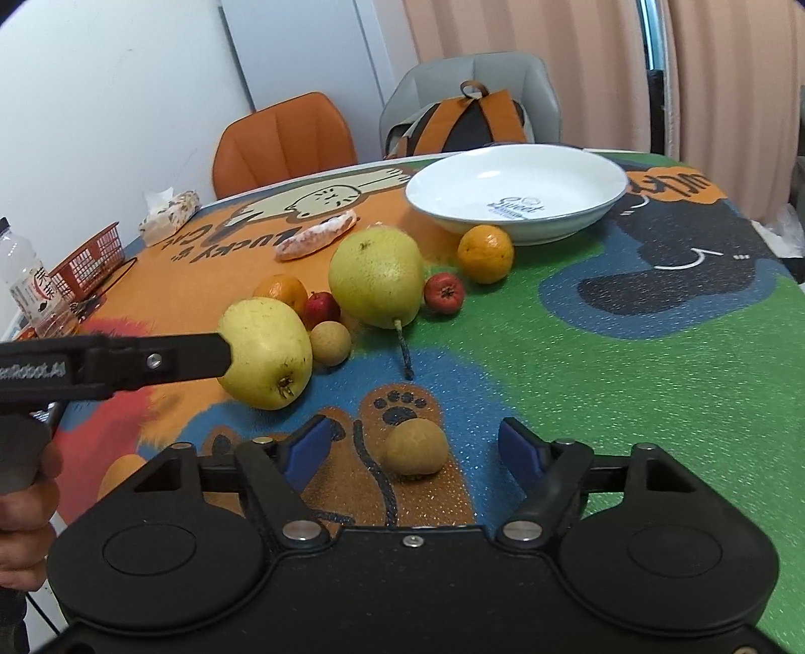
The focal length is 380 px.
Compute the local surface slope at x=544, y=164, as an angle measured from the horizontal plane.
38 degrees
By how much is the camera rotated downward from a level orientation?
39 degrees
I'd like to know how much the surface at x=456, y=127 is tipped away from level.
34 degrees
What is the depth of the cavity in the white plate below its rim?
3.3 cm
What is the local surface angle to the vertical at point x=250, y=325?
69 degrees
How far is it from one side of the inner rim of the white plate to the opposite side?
19.2 cm
